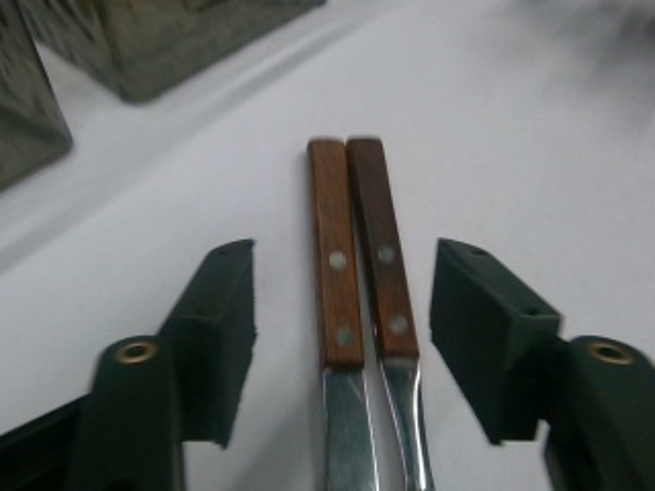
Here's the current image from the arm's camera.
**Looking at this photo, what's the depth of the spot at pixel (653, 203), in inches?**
8 inches.

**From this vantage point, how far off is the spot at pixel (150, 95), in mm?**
199 millimeters.

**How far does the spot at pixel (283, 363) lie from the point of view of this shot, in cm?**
14 centimeters.

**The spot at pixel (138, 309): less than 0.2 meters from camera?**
Yes.

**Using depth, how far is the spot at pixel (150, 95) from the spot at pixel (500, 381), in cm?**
19 centimeters.

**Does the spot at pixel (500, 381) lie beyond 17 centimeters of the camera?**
No.

